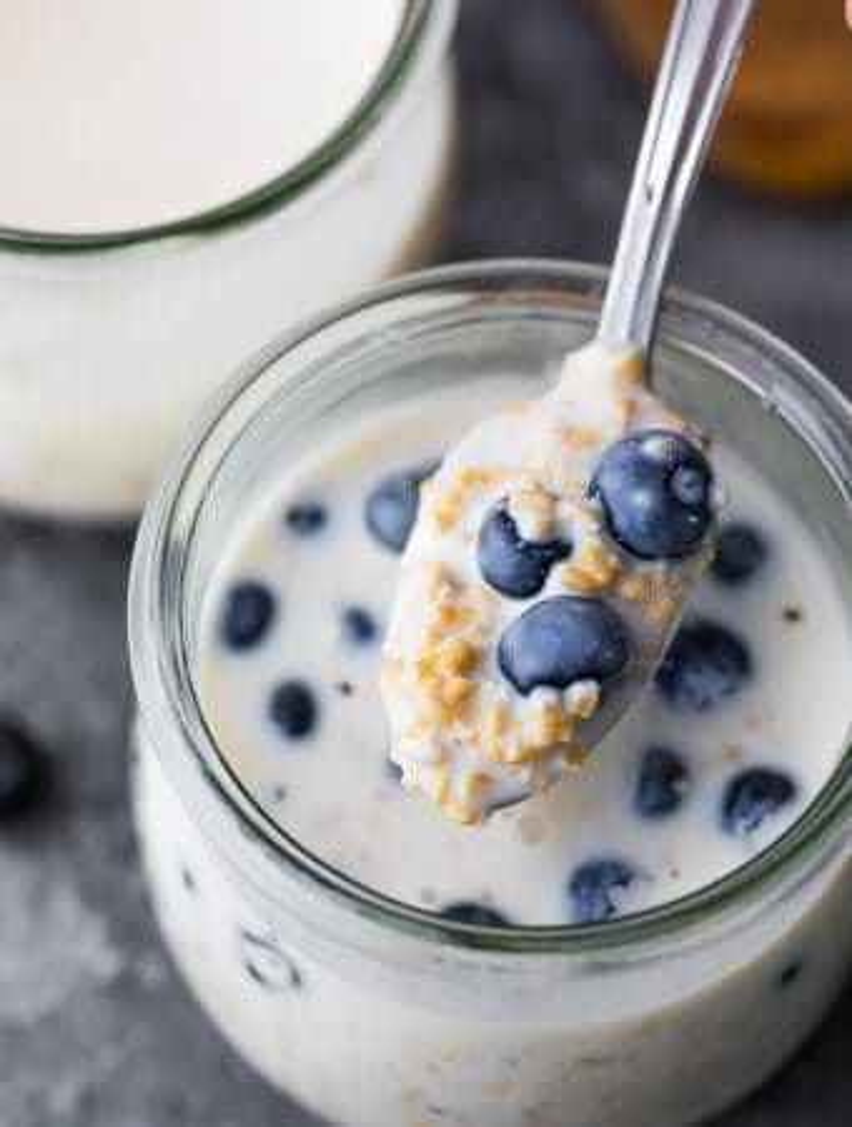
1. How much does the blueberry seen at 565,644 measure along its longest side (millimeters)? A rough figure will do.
14
